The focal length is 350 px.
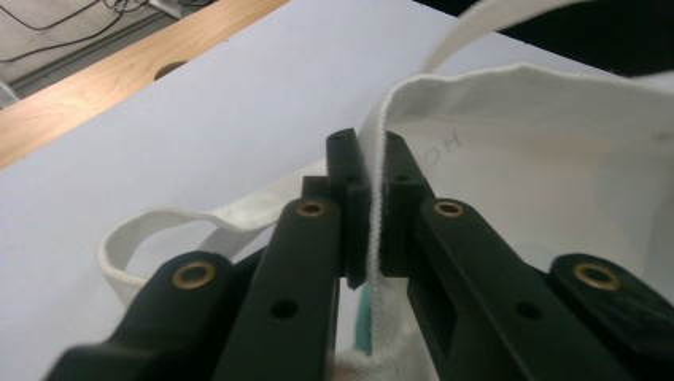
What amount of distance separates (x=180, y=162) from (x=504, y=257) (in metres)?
0.246

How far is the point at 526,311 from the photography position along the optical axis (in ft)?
0.177

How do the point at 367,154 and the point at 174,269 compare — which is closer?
the point at 174,269

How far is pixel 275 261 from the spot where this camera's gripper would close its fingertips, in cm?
5.0

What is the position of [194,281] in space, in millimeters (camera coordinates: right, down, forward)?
(-25, 16, 61)

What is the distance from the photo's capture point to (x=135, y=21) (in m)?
1.517

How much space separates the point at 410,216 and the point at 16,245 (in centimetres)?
25.6

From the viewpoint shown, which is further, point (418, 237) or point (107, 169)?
point (107, 169)

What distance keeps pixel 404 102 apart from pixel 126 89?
30.4 centimetres

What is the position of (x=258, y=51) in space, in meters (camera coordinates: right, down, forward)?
(-0.078, -0.138, 0.340)

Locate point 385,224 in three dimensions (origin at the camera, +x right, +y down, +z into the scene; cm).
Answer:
(1.2, 0.9, 8.8)

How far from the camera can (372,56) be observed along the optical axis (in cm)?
34.0

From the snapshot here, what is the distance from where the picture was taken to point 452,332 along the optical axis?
0.230 ft

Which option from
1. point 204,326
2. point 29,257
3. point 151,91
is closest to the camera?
point 204,326

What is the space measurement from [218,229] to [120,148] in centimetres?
11.5

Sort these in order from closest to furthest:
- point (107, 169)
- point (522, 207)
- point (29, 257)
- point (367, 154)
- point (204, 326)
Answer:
point (204, 326) → point (367, 154) → point (522, 207) → point (29, 257) → point (107, 169)

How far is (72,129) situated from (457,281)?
1.058ft

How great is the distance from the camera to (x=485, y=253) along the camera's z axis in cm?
6.6

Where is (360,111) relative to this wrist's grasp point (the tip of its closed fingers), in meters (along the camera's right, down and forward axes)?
(0.015, -0.063, 0.186)

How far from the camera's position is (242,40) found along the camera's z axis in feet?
1.147

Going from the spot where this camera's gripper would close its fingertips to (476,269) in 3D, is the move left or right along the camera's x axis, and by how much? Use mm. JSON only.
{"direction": "right", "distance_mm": 20}

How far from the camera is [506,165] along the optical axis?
0.175 metres

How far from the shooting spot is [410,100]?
150mm

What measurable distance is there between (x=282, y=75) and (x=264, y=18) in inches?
4.02

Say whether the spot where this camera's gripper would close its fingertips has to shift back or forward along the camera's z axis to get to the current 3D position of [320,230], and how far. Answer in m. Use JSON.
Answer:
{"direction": "back", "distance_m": 0.034}

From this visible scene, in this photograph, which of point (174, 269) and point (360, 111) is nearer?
point (174, 269)

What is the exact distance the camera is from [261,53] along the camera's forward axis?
0.339 meters
